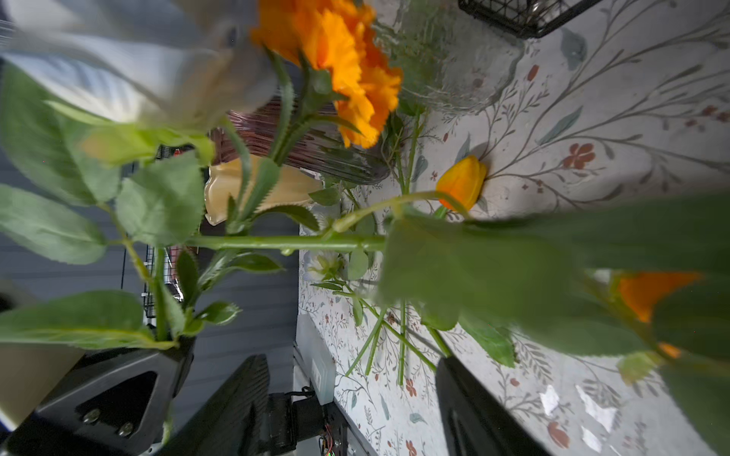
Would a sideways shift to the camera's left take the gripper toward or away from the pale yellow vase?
Toward.
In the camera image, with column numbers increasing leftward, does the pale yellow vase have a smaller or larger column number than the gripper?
Larger.
